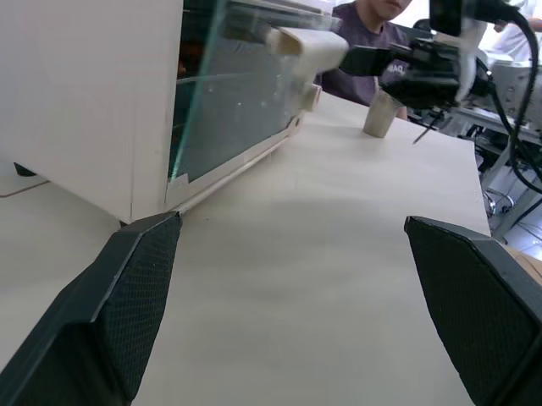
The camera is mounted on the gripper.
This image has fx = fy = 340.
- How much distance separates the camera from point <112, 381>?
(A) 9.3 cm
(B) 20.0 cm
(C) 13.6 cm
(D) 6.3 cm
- D
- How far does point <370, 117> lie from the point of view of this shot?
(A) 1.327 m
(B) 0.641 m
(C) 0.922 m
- B
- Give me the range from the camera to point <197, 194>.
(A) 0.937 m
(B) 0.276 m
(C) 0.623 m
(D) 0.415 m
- B
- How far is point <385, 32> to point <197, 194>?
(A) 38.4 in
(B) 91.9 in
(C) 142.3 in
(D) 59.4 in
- A
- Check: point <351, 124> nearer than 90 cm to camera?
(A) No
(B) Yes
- B
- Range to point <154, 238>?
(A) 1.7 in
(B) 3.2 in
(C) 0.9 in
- B
